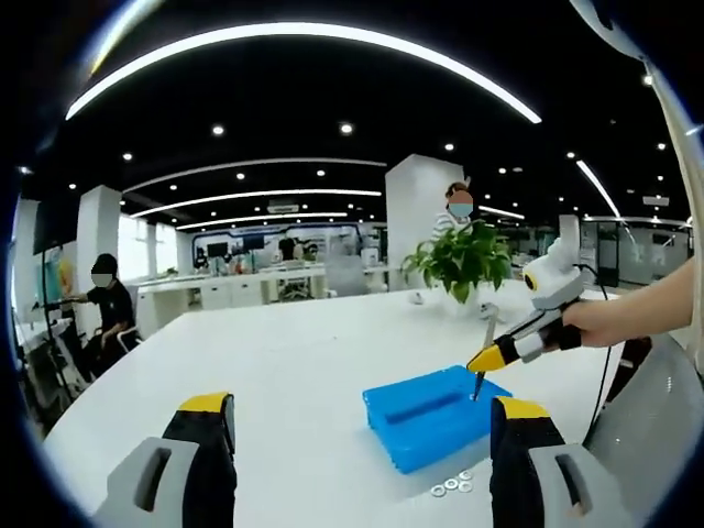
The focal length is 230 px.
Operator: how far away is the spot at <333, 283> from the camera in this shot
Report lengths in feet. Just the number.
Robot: 7.3
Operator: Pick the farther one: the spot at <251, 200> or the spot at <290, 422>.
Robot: spot at <251, 200>
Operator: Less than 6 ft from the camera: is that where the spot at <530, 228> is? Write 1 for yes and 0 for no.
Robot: 0
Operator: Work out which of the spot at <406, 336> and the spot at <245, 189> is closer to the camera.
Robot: spot at <406, 336>
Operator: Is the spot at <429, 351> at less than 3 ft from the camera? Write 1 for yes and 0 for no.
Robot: 1
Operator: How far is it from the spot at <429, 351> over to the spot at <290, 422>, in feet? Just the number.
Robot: 1.2
